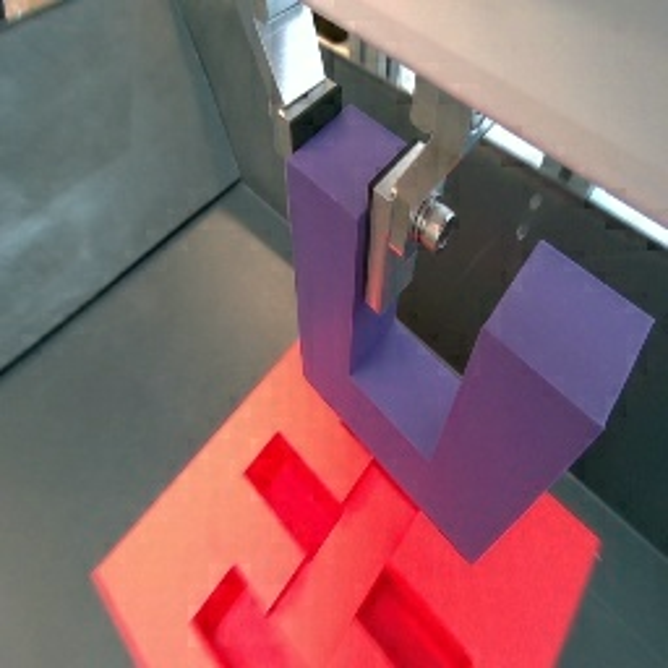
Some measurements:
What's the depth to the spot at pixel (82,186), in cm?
42.2 cm
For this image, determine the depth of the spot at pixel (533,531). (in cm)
26.0 cm
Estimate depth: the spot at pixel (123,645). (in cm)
28.3 cm
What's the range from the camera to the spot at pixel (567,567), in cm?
25.0 cm
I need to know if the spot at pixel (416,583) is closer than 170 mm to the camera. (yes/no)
No
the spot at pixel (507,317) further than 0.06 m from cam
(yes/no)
Yes
